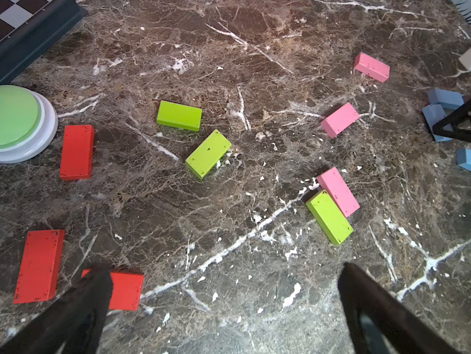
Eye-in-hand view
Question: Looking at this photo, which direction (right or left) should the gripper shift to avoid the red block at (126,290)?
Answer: Right

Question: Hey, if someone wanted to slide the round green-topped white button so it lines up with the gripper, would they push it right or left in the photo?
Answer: Right

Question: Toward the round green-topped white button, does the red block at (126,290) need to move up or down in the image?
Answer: Up

